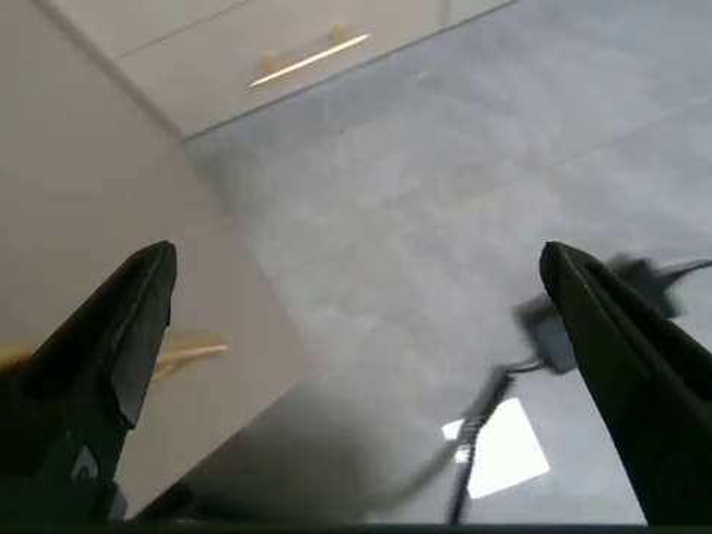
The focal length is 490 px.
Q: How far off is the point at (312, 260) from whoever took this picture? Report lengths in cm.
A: Roughly 77.3 cm from the viewpoint.
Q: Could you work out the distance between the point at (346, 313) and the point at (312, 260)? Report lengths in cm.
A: The distance is about 10.1 cm.
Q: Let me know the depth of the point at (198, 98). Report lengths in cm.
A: It's roughly 61.3 cm from the lens.
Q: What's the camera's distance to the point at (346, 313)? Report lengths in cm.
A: It's about 76.1 cm away.
